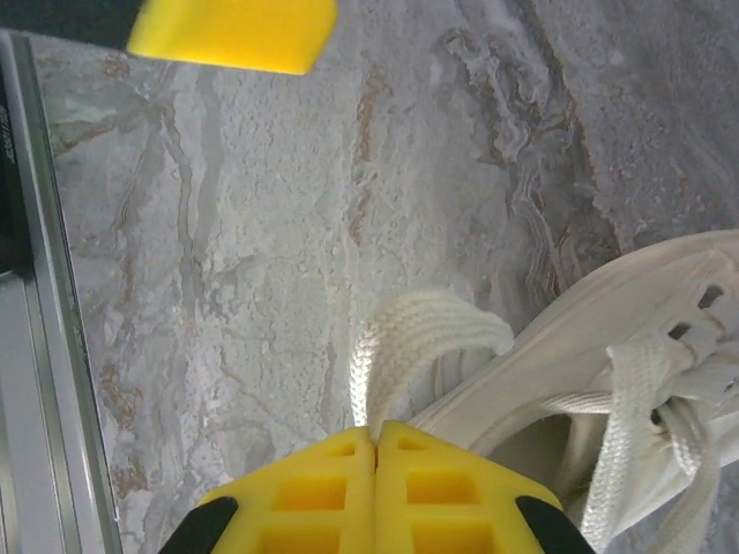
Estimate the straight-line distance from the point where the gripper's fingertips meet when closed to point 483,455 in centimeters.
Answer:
8.2

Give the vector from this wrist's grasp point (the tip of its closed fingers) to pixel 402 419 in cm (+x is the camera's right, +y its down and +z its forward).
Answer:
(1.5, 3.9, 14.2)

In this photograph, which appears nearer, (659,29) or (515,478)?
(515,478)

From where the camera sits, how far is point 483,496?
0.064 metres

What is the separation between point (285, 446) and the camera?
23.5 centimetres

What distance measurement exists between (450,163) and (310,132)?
0.090m

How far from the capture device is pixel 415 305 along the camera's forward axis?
4.35 inches

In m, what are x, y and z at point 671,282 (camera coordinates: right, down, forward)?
(0.134, 0.002, 0.199)

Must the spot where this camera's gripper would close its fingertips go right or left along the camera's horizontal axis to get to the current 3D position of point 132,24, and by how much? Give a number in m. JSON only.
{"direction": "left", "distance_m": 0.035}

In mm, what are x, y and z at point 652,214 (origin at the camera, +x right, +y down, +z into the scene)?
(162, -36, 257)

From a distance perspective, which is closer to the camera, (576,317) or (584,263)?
(576,317)

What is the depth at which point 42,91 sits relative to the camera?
12.02 inches

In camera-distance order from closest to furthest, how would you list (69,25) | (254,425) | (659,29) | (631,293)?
1. (69,25)
2. (631,293)
3. (254,425)
4. (659,29)

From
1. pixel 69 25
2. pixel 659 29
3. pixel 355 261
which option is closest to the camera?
pixel 69 25

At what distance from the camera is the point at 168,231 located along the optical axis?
0.892 ft

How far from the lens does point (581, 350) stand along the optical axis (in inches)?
7.14

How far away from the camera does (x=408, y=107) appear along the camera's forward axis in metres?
0.285

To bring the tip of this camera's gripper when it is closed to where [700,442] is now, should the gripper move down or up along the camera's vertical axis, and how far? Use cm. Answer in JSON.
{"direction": "down", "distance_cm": 2.3}

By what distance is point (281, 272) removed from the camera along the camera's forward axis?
0.261 meters

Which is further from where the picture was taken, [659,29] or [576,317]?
[659,29]

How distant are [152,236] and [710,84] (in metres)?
0.356

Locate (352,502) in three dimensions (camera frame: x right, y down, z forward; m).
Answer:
(-0.003, 0.032, 0.063)

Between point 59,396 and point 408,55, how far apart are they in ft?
0.966

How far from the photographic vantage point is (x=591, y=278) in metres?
0.228

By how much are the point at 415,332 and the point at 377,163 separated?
18.7 centimetres

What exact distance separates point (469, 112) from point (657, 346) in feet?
0.598

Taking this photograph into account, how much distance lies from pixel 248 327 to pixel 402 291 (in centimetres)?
8.8
